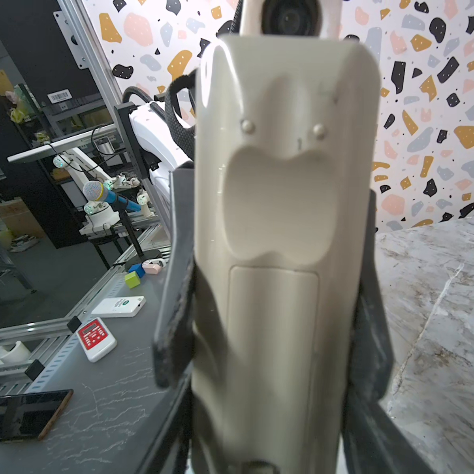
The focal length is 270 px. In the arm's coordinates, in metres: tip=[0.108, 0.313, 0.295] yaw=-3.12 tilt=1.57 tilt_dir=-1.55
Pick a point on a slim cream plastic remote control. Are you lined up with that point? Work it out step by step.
Slim cream plastic remote control: at (287, 130)
Going straight down, the gripper lands at: (264, 386)
Offset right in the image ≈ 0.024 m
Offset up in the image ≈ 0.010 m
Image right, in the arm's axes = (cos(yaw), sin(yaw)) = (cos(-3.12), sin(-3.12)) = (-1.000, -0.022)
Image up, in the arm's axes = (-sin(yaw), cos(yaw)) = (0.022, -1.000)
Move = offset right * image right + offset up * image up = 0.024 * (-1.000, -0.022) + 0.010 * (0.022, -1.000) = (-0.024, -0.011) m
Target = tip + move = (0.108, 0.313) + (-0.024, -0.011) = (0.084, 0.302) m
Length of the move = sqrt((-0.024)^2 + (-0.011)^2) = 0.026 m
Lined up (within 0.02 m)? 0.026 >= 0.02, so no
